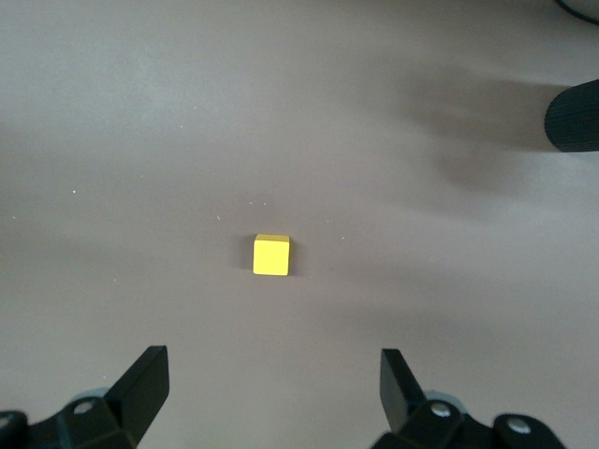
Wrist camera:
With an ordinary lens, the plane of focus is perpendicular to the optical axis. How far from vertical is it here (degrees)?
81°
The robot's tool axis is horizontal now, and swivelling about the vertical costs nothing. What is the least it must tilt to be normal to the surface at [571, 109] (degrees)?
7°
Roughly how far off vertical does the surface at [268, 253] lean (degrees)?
87°
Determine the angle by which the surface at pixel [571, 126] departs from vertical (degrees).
9°
